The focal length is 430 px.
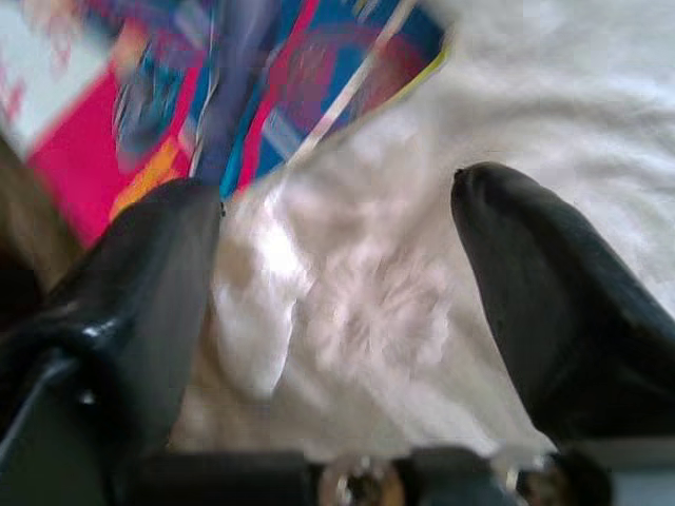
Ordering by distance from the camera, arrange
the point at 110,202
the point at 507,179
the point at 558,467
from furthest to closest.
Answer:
1. the point at 110,202
2. the point at 507,179
3. the point at 558,467

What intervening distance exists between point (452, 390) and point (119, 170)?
0.444 ft

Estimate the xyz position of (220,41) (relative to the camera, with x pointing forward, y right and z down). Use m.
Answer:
(0.147, -0.040, -0.071)

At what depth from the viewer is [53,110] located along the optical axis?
14.2 cm

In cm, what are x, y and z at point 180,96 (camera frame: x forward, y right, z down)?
(14.4, -5.3, -5.1)

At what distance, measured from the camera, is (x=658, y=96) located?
0.582 feet

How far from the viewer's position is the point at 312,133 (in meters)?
0.14

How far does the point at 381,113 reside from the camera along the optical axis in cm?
16.0

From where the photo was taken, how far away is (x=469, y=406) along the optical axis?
147 millimetres

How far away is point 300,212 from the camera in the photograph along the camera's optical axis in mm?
153

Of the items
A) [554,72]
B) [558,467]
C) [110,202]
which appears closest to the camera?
[558,467]

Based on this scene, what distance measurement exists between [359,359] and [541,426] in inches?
3.35

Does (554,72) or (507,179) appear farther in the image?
(554,72)

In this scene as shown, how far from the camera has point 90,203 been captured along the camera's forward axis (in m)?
0.14

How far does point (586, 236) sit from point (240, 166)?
4.20 inches

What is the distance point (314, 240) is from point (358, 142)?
4.1 centimetres

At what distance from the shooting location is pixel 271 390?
15.0 centimetres

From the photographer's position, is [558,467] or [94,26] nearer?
[558,467]

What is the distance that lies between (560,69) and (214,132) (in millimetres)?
143

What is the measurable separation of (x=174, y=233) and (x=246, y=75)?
96 millimetres

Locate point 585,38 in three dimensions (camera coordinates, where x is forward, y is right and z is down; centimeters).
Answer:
(17.9, 10.6, -8.8)

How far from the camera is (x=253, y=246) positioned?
0.482 feet
